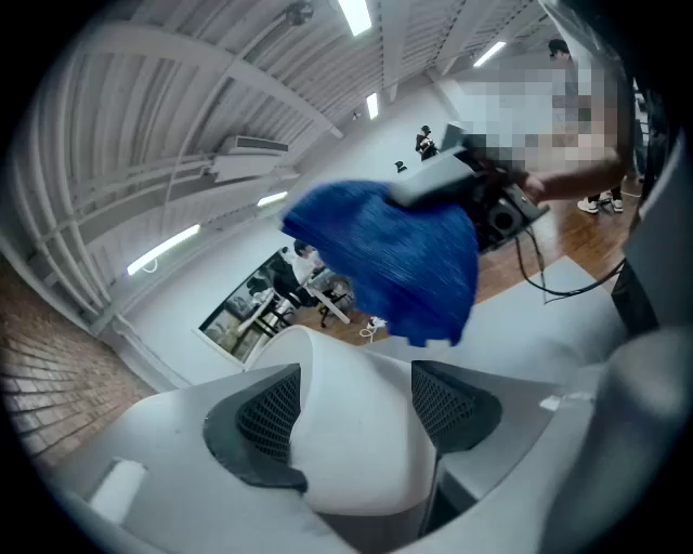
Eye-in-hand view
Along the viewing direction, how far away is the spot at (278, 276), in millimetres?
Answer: 2051 mm
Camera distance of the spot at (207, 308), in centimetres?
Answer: 263.8 cm
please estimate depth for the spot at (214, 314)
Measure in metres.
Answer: 2.768 m
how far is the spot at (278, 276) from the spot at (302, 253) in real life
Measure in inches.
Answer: 18.4 in
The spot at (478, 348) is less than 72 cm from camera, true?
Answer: Yep
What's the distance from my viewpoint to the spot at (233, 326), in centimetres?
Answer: 302.5 cm
